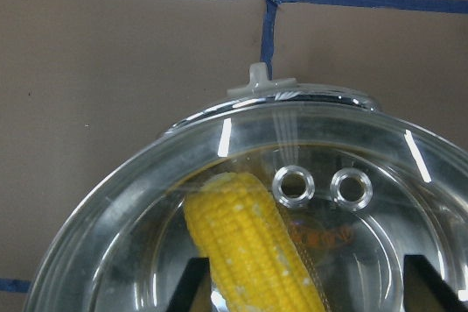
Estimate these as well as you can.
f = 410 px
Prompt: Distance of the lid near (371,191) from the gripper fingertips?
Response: The lid near (371,191) is 10.4 centimetres away.

